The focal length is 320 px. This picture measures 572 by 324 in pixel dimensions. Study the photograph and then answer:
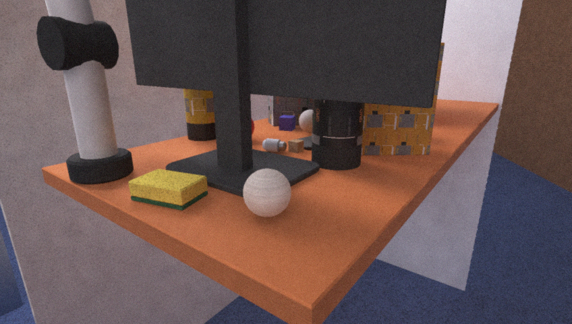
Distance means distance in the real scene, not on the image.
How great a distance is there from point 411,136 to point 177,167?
43.0 cm

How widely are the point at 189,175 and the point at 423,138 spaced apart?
0.436 metres

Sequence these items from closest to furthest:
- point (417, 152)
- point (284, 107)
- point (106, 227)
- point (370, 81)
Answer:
1. point (370, 81)
2. point (417, 152)
3. point (284, 107)
4. point (106, 227)

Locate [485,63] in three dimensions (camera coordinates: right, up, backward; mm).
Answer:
(828, 410, -1347)

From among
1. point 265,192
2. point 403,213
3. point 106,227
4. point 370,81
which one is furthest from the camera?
point 106,227

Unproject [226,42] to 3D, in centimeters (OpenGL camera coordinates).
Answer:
(-8.3, 16.9, -45.8)

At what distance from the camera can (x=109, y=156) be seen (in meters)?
0.501

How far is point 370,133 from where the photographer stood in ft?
2.019

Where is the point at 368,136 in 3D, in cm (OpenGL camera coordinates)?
(15.7, 4.9, -61.7)

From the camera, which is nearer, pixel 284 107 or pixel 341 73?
pixel 341 73

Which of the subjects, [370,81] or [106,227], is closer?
[370,81]

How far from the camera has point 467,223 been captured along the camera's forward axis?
154.5 centimetres

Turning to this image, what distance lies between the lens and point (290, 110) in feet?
2.937

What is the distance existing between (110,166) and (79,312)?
2.499 feet

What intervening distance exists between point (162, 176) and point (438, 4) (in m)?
0.380

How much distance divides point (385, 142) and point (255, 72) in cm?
29.2

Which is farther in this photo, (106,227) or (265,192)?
(106,227)

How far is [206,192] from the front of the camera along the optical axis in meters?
0.443

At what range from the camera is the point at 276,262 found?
0.300 meters

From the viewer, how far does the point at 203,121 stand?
726 millimetres

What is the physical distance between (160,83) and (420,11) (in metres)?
0.472

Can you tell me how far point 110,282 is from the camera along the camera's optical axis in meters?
1.046

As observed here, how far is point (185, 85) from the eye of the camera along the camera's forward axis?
1.885ft
